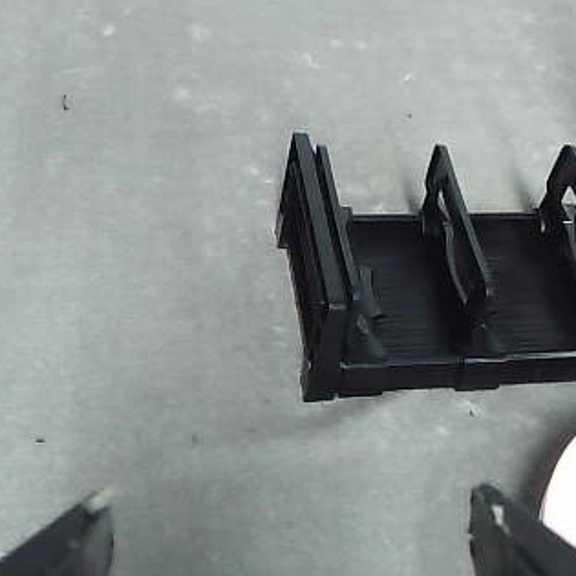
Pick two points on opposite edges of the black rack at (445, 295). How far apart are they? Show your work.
Physical span ≈ 12.8 cm
Opposite edges: (570, 147), (570, 379)
Span in pixels = 379 − 147 = 232 px
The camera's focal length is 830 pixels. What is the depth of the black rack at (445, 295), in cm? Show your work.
Distance from the camera = focal length × physical span / span in pixels = 830 × 12.8 / 232 = 45.8 cm
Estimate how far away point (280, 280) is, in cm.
47.4
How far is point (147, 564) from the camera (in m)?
0.366
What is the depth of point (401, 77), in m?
0.603
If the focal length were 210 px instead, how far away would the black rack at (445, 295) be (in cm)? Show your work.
Distance from the camera = focal length × physical span / span in pixels = 210 × 12.8 / 232 = 11.6 cm
